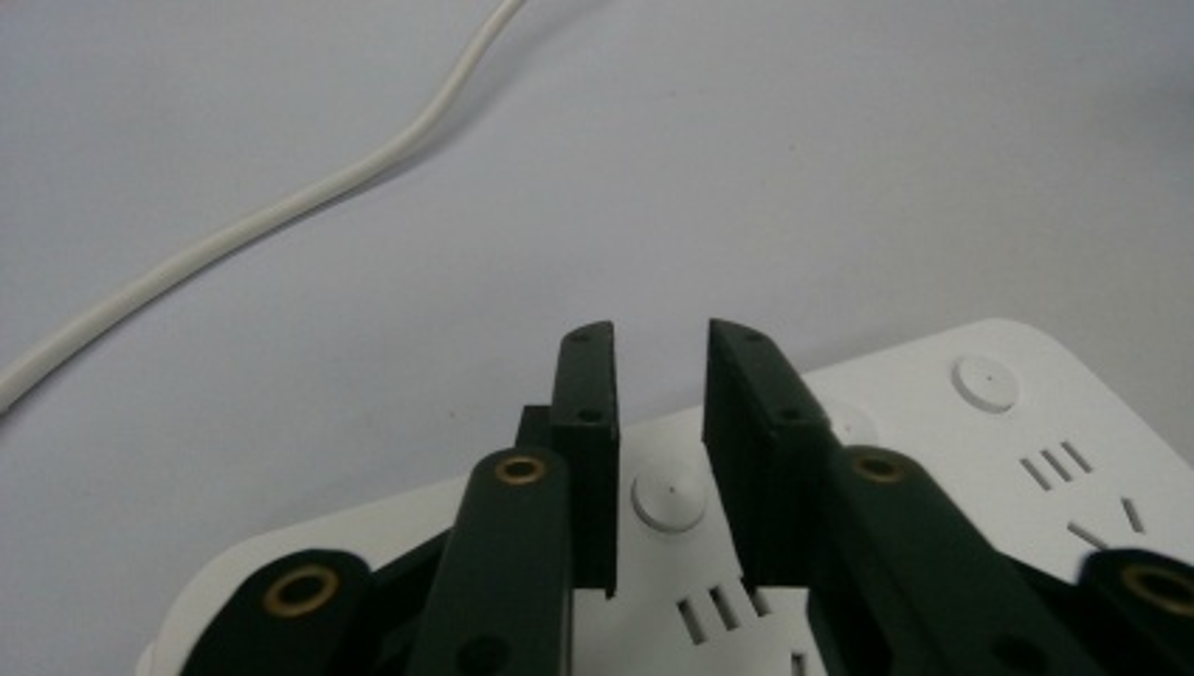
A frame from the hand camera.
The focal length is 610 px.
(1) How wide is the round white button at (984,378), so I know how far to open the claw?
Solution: 1.4 centimeters
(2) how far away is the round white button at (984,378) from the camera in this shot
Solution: 14.2 centimeters
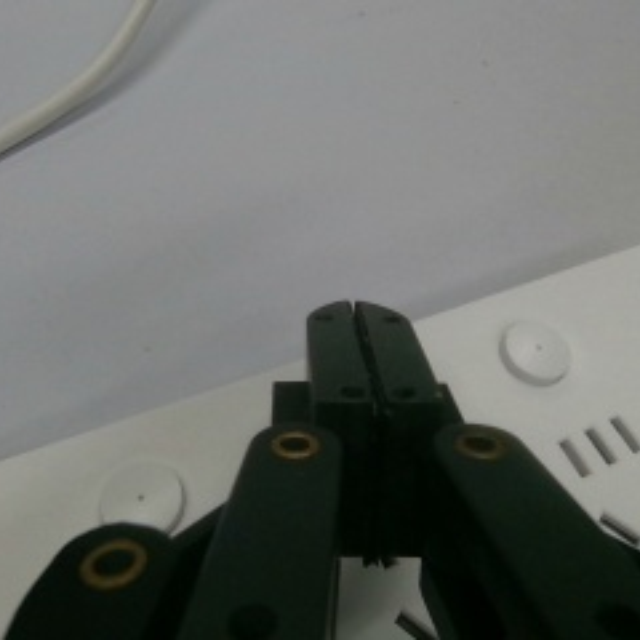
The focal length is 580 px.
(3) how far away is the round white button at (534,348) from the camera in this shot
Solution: 12.1 centimeters
